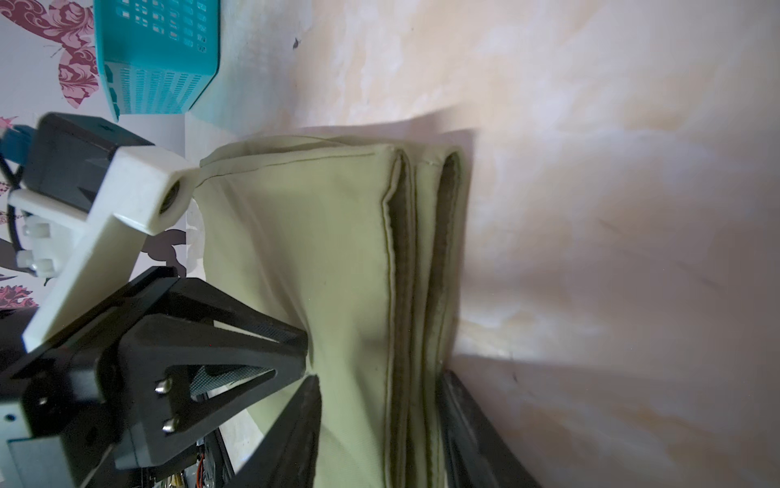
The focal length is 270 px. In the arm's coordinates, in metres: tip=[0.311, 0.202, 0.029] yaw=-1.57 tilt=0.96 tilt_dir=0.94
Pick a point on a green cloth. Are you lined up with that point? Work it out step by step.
Green cloth: pixel (334, 219)
Going straight down, the gripper lands at: (389, 381)
Error right in the picture ≈ -0.032 m
Error up in the picture ≈ 0.056 m
Picture right, in the arm's axes = (cos(yaw), sin(yaw)) = (cos(-1.57), sin(-1.57)) = (0.001, -1.000)
Picture up, in the arm's axes = (-sin(yaw), cos(yaw)) = (1.000, 0.001)
Move = error right · picture right + error up · picture up = -0.032 · (0.001, -1.000) + 0.056 · (1.000, 0.001) = (0.056, 0.032) m
New position = tip + move = (0.311, 0.202) + (0.056, 0.032) = (0.367, 0.234) m
Distance to move = √(0.056² + 0.032²) = 0.064 m
Lined up (within 0.02 m)? 0.064 ≥ 0.02, so no
